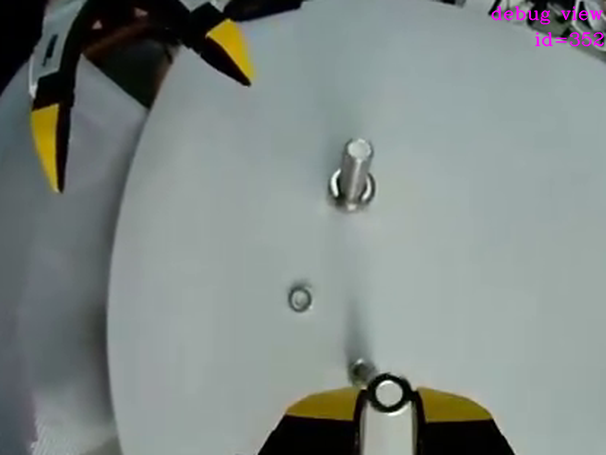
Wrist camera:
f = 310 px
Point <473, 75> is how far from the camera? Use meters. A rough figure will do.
0.30m.
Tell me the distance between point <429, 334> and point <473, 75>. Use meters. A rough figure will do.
0.31m.
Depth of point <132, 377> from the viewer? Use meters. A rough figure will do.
0.20m.
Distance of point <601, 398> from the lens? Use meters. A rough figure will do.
0.16m.
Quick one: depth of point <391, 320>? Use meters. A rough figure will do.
0.21m.
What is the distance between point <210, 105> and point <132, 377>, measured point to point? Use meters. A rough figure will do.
0.26m.
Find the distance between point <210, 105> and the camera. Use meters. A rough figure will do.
0.29m.
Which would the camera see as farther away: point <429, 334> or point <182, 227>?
Point <182, 227>.
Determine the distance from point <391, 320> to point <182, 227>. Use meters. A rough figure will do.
0.18m.
